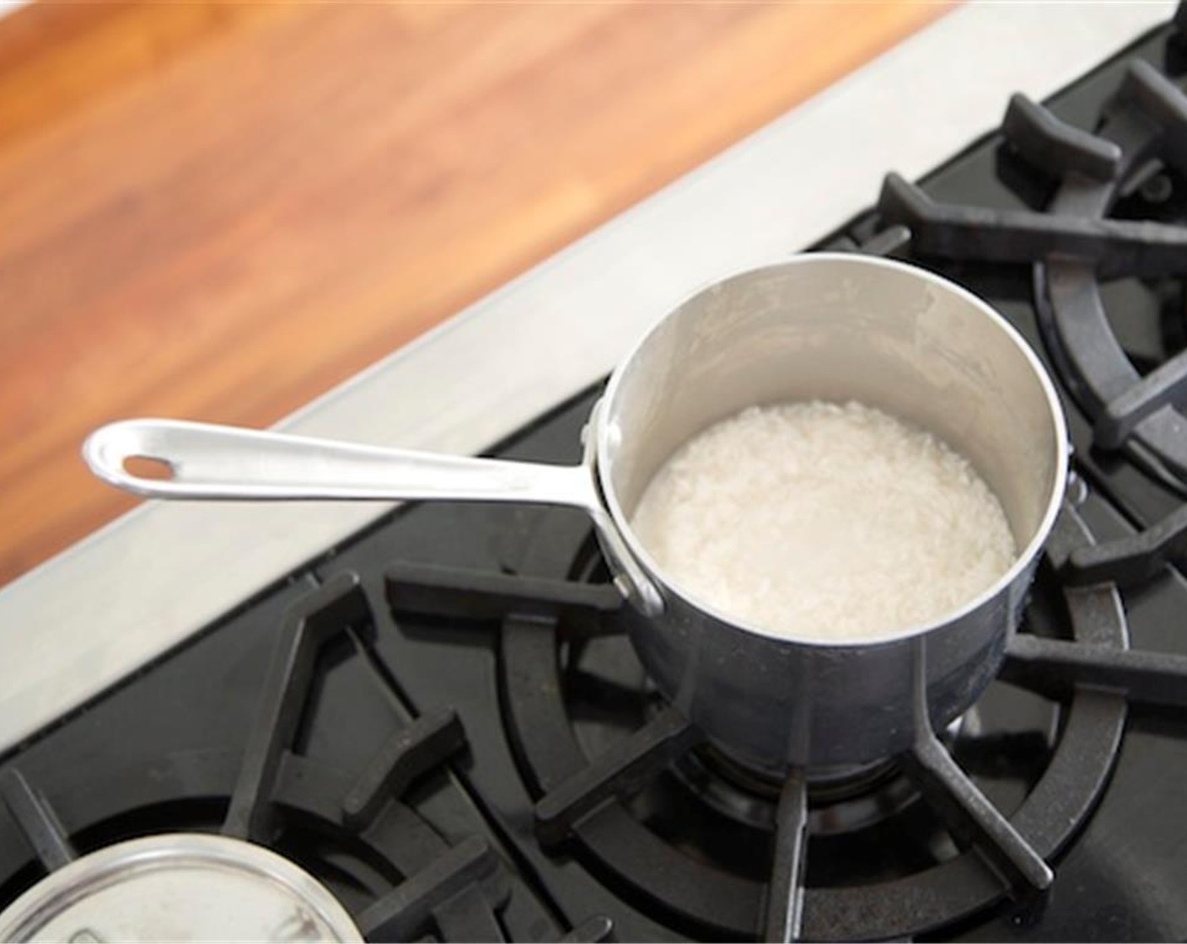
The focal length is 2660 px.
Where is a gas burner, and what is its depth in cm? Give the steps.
Position in the image: (824, 792)
Edge pixels: (672, 771), (912, 801)
Apparent size = √((912 - 672)² + (801 - 771)²) = 242 px
Actual size ≈ 9.1 cm
Depth = focal length × actual size / apparent size = 2660 × 9.1 / 242 = 100.0 cm
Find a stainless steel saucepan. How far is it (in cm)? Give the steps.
Position in the image: (681, 397)
Edge pixels: (90, 461), (1059, 496)
Apparent size = √((1059 - 90)² + (496 - 461)²) = 970 px
Actual size ≈ 34.5 cm
Depth = focal length × actual size / apparent size = 2660 × 34.5 / 970 = 94.6 cm
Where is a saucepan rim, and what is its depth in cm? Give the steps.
Position in the image: (802, 640)
Edge pixels: (596, 476), (1070, 452)
Apparent size = √((1070 - 596)² + (476 - 452)²) = 475 px
Actual size ≈ 16.2 cm
Depth = focal length × actual size / apparent size = 2660 × 16.2 / 475 = 90.7 cm
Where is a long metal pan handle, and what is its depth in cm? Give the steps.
Position in the image: (338, 476)
Edge pixels: (87, 438), (609, 519)
Apparent size = √((609 - 87)² + (519 - 438)²) = 528 px
Actual size ≈ 17.9 cm
Depth = focal length × actual size / apparent size = 2660 × 17.9 / 528 = 90.2 cm
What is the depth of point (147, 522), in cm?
106.5
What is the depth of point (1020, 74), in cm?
115.2
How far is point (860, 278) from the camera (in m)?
0.98
